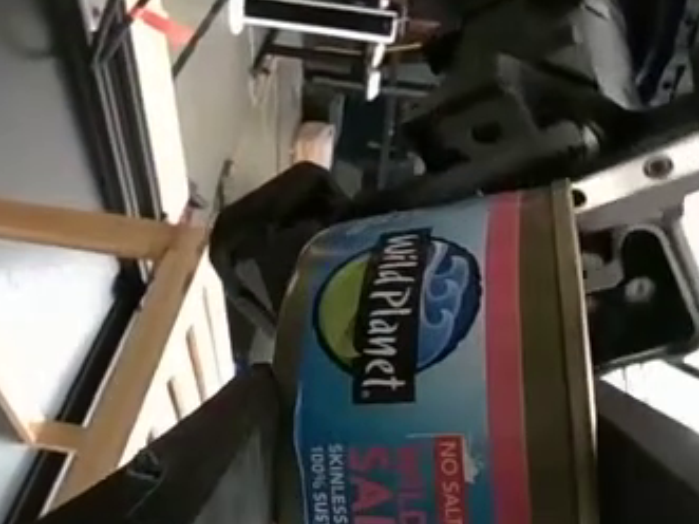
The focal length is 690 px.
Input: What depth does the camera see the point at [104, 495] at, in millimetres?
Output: Maybe 66 millimetres.
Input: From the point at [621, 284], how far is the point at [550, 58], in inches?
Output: The distance is about 3 inches.
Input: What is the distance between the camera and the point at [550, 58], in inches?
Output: Roughly 7 inches from the viewpoint.
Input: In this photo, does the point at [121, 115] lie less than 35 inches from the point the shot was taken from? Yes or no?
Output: Yes.
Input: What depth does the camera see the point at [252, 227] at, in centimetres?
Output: Roughly 18 centimetres.
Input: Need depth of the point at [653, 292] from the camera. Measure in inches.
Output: Somewhere near 8 inches.
